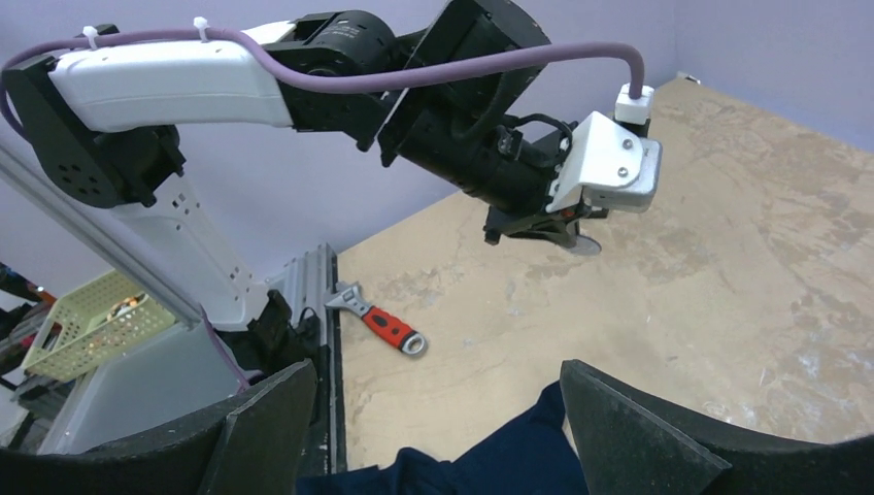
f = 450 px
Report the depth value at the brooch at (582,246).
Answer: roughly 0.440 m
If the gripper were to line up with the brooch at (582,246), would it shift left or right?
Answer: right
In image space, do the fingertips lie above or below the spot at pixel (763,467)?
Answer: above
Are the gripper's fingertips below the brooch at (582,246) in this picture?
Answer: yes
